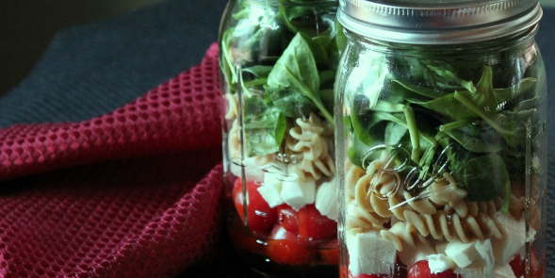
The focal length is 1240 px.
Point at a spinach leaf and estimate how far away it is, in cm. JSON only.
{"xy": [299, 73], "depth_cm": 61.2}
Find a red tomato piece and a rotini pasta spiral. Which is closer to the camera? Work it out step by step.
Red tomato piece: pixel (253, 207), depth ≈ 67.3 cm
Rotini pasta spiral: pixel (453, 226), depth ≈ 55.1 cm
Depths: 55.1 < 67.3
Closer: rotini pasta spiral
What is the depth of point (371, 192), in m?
0.566
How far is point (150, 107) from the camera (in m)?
0.758
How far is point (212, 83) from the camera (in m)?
0.779
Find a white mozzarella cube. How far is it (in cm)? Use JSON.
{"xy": [508, 238], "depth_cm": 56.2}
